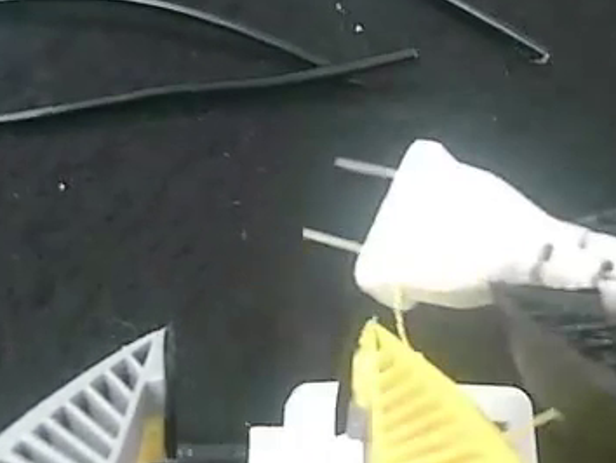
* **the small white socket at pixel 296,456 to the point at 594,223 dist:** 7.6cm
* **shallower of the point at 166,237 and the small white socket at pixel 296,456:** the small white socket at pixel 296,456
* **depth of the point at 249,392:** 17.3cm
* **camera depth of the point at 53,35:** 20.8cm
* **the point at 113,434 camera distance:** 9.5cm
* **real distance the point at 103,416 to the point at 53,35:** 14.1cm
